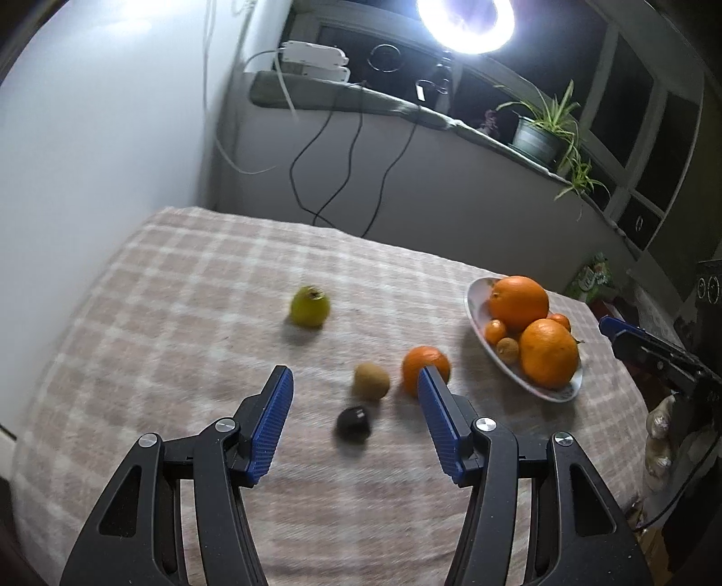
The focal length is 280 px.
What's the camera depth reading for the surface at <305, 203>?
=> Approximately 57.9 cm.
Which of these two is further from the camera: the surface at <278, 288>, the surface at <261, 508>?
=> The surface at <278, 288>.
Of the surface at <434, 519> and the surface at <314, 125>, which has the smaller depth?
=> The surface at <434, 519>.
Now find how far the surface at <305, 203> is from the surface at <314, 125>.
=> Approximately 17.7 cm.
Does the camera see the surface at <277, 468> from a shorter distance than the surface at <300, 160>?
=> Yes.
